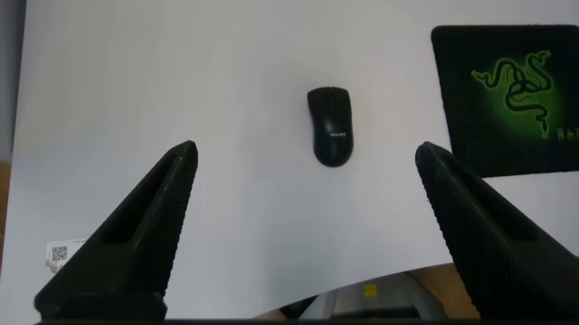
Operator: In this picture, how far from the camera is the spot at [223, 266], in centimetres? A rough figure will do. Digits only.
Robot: 36
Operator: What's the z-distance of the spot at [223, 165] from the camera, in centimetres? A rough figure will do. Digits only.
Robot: 39
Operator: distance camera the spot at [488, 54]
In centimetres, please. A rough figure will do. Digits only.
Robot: 47
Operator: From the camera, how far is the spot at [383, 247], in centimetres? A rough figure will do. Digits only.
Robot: 39
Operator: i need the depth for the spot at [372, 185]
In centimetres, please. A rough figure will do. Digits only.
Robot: 41
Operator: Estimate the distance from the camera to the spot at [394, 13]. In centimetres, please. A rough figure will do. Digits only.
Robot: 47
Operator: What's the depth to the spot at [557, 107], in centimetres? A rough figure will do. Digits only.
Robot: 46
